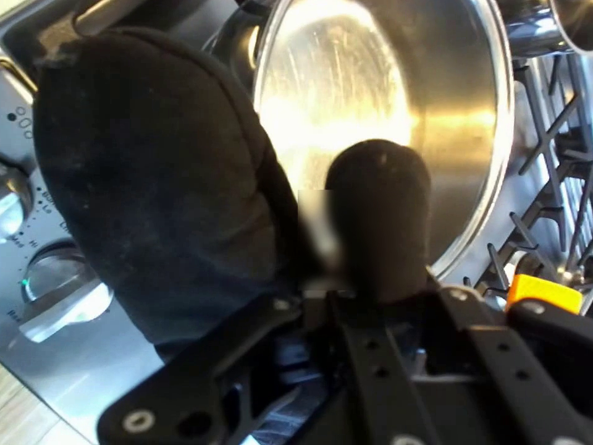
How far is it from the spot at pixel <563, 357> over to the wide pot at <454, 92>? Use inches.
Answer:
10.9 inches
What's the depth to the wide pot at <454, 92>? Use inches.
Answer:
13.7 inches
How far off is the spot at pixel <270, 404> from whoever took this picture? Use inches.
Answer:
4.5 inches
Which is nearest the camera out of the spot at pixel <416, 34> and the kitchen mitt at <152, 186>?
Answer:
the kitchen mitt at <152, 186>
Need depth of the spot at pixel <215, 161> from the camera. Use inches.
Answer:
5.5 inches
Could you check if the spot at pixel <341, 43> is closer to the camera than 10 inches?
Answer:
no
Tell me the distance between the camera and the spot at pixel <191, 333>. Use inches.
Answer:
6.6 inches
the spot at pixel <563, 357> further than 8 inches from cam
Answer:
no
